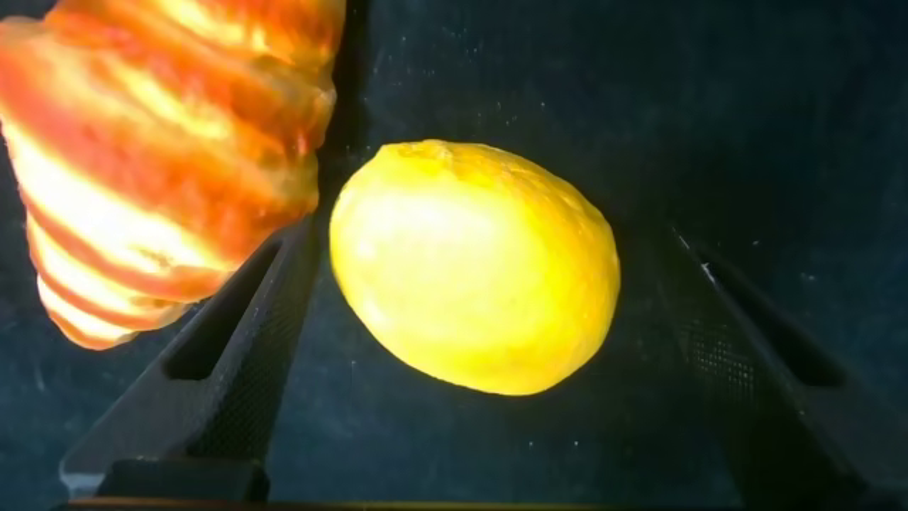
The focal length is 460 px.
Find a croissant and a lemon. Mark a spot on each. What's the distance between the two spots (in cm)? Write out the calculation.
Croissant: pixel (156, 156), depth ≈ 10.3 cm
Lemon: pixel (475, 267), depth ≈ 10.3 cm
Gap across the image ≈ 7.6 cm
Depth gap = 10.3 − 10.3 = 0.0 cm
Straight-line distance = √(gap across the image² + depth gap²) = √(7.6² + 0.0²) = 7.6 cm
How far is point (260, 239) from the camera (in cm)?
12.4
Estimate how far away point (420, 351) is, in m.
0.12
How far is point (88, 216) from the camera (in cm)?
10.9
